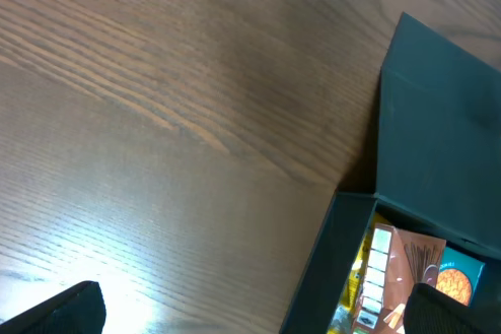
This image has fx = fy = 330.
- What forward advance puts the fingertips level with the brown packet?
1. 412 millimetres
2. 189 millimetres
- 2.
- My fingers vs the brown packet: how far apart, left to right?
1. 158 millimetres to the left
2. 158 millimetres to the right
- 2.
